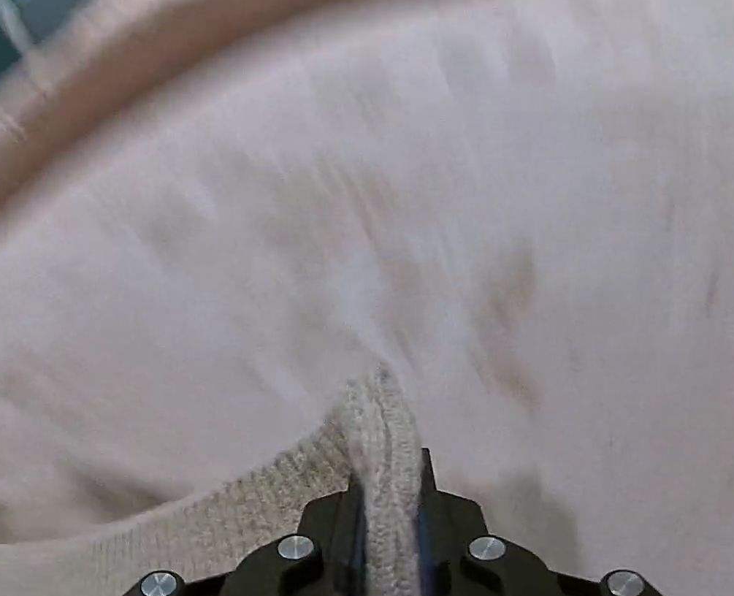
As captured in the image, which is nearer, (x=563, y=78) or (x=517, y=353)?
(x=517, y=353)

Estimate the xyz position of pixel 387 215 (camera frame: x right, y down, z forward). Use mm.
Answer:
(11, -47, 254)

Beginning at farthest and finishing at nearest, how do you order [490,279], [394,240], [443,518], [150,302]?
[150,302], [394,240], [490,279], [443,518]

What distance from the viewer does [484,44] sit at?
0.38 m

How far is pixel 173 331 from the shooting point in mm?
256

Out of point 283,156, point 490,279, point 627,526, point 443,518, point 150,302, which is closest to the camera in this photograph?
point 443,518

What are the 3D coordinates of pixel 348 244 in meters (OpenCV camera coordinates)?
(-0.011, -0.030, 0.249)

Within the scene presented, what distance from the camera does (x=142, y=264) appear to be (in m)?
0.32

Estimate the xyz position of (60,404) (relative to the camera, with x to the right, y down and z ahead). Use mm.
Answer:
(-218, 67, 260)

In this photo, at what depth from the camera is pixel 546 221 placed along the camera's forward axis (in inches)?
8.44

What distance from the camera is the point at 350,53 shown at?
451 millimetres

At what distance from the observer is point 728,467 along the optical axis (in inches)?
4.56

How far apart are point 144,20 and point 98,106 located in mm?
163

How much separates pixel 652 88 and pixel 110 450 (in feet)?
1.44

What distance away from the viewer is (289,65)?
48.9 centimetres

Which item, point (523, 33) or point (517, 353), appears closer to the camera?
point (517, 353)

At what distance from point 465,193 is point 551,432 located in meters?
0.14

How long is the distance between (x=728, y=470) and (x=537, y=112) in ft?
0.82

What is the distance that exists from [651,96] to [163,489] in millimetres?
395

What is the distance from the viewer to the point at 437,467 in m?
0.16

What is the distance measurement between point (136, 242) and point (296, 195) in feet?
0.51

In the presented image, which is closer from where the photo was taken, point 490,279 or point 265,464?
point 265,464

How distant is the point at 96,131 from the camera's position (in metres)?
0.64
